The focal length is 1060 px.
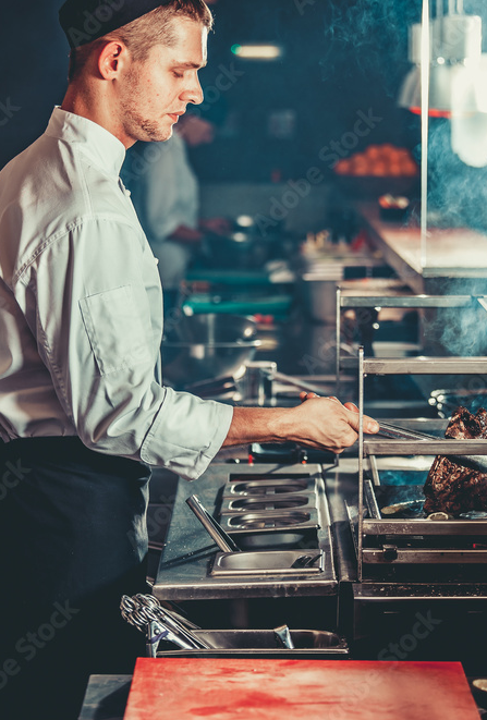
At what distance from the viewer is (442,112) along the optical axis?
3730mm

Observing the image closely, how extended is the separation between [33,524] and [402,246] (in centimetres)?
291

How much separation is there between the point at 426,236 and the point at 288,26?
13.0ft

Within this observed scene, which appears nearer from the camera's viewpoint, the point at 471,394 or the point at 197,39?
the point at 197,39

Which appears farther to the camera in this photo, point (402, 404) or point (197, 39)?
point (402, 404)

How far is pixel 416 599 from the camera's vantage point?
6.41ft

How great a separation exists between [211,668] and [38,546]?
52 centimetres

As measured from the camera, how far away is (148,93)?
76.4 inches

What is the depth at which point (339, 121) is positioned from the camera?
799 centimetres

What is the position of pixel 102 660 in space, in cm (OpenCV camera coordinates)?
(-27, 57, 202)

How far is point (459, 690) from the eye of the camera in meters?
1.49

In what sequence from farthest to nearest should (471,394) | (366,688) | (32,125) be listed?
(32,125), (471,394), (366,688)

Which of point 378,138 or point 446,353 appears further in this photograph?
point 378,138

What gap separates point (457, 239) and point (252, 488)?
6.43 feet

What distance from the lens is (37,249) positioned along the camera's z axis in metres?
1.80

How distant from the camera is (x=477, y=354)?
3.09 metres

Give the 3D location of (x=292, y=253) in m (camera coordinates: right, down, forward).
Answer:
(0.34, -0.73, 7.27)

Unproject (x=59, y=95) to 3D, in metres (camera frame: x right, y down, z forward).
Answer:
(-1.27, -1.83, 7.30)

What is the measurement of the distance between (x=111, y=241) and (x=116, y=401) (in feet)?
0.90

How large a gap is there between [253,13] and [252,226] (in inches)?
59.3

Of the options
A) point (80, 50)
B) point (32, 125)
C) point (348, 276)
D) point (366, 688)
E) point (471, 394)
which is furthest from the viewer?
point (32, 125)

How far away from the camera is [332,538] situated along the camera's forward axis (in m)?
2.28

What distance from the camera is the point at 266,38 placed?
25.2 ft
